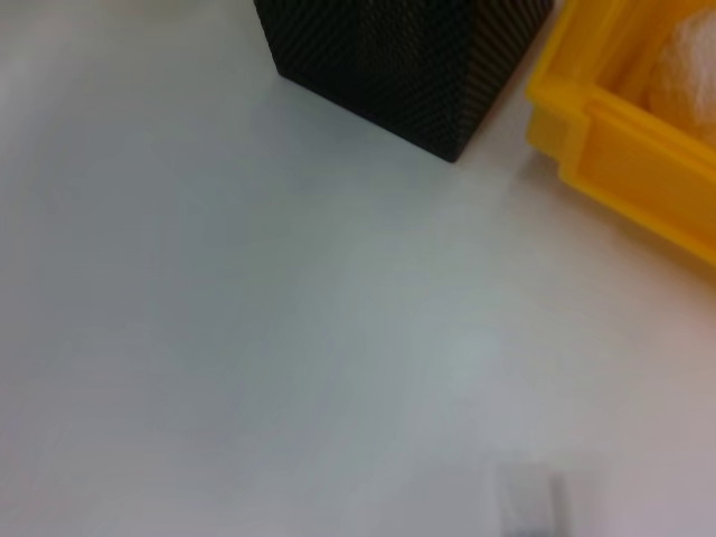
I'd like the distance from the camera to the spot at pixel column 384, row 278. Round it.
21 centimeters
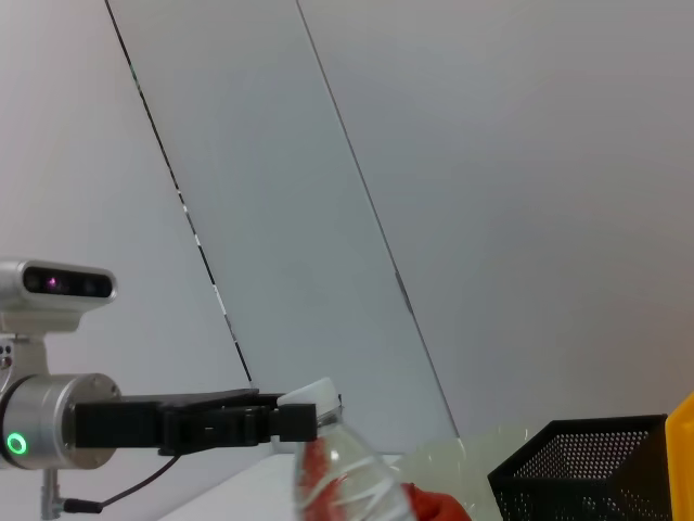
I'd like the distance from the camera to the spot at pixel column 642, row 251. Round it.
49 centimeters
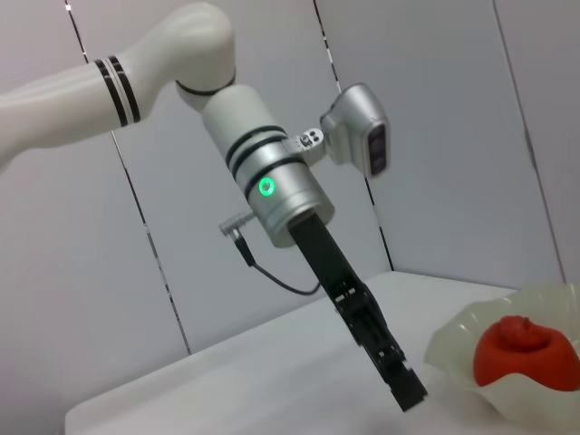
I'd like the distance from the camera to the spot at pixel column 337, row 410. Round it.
57 centimeters
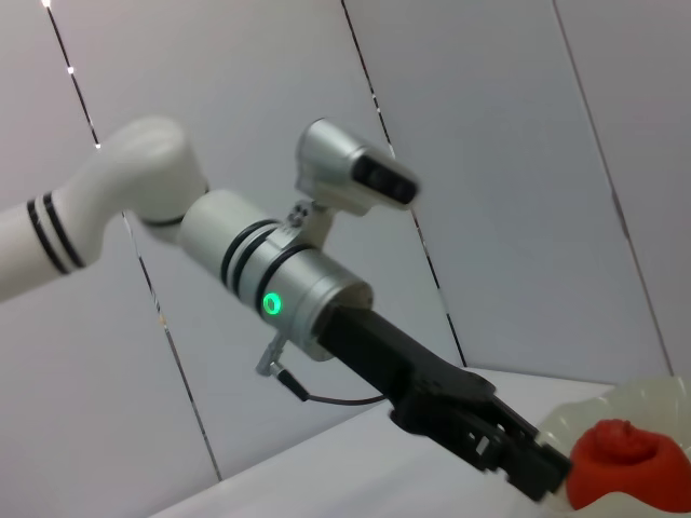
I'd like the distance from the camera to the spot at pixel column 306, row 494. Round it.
73 centimeters
